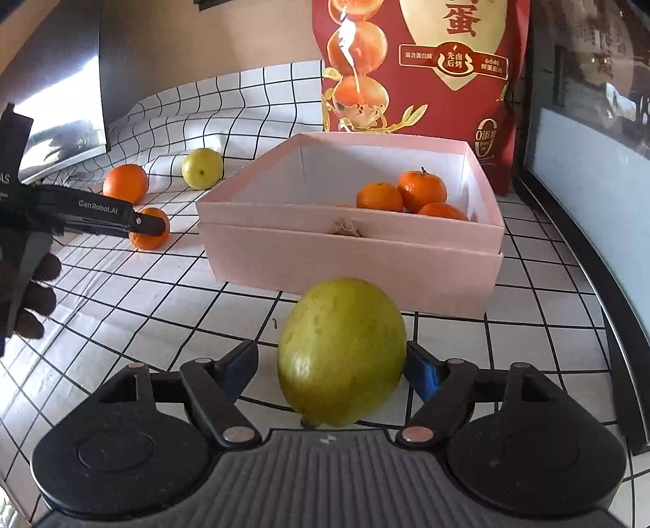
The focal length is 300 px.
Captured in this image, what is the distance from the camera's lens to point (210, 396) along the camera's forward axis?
0.229 ft

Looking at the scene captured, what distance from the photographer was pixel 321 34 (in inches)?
11.64

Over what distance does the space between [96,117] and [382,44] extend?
1.546 ft

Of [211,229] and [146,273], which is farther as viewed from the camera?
[146,273]

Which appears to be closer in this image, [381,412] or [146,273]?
[381,412]

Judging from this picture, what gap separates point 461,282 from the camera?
0.538ft

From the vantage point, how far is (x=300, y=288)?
0.206 metres

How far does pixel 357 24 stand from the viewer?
0.259 meters

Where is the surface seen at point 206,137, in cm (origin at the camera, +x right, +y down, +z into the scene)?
(-19.2, -21.2, 41.7)

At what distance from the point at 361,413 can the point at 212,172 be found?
1.234 feet

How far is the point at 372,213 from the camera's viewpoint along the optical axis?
6.27 inches

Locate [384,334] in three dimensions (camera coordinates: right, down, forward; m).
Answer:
(0.021, 0.022, 0.108)

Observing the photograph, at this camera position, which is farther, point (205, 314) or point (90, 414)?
point (205, 314)

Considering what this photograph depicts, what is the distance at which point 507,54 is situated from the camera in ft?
0.691

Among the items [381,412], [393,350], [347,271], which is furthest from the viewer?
[347,271]

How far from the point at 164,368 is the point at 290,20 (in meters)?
0.478

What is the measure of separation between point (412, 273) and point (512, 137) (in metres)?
0.243

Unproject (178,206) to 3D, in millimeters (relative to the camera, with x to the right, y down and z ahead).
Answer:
(-201, -89, 366)

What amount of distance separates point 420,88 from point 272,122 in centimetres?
24.5

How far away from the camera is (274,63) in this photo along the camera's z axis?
0.391m

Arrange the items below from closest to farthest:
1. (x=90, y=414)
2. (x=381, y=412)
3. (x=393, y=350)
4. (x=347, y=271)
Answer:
(x=90, y=414) → (x=393, y=350) → (x=381, y=412) → (x=347, y=271)

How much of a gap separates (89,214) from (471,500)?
9.79 inches

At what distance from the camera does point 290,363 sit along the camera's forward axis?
106 millimetres
